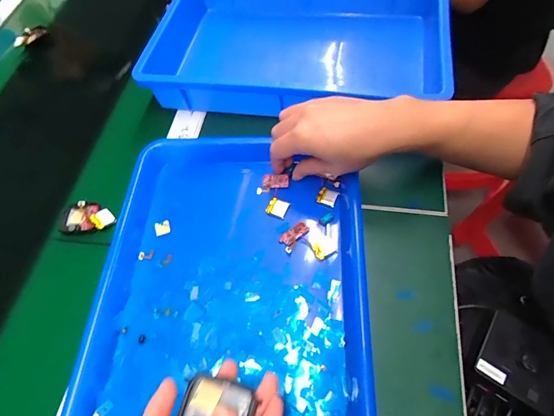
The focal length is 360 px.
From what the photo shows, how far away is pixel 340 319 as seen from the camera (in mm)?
328

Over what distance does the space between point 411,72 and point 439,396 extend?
39.7 cm

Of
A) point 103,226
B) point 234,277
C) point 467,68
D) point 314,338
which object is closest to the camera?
point 314,338

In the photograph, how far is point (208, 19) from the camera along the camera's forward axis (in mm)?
522

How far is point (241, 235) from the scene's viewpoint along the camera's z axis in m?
0.387

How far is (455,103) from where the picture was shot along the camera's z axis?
13.60 inches

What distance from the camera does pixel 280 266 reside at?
0.360 m

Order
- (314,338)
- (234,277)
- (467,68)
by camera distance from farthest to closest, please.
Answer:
(467,68)
(234,277)
(314,338)

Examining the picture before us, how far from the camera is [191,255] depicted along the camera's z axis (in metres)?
0.378

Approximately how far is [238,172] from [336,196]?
4.58 inches

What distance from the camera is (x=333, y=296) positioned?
33.9 centimetres

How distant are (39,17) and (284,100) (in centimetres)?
117.9

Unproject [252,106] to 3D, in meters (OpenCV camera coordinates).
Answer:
(-0.031, -0.125, 0.442)

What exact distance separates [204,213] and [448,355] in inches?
10.87

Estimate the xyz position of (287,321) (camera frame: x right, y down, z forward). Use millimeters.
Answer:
(10, 105, 333)

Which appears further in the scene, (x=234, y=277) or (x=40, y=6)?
(x=40, y=6)

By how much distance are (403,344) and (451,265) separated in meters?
0.091

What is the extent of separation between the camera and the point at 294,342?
0.324m

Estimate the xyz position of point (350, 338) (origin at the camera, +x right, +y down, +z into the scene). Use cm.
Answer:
(6.5, 11.6, 31.9)

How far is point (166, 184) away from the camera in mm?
406

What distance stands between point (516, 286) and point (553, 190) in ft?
0.616

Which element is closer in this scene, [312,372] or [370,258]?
[312,372]

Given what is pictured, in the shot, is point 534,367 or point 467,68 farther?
point 467,68
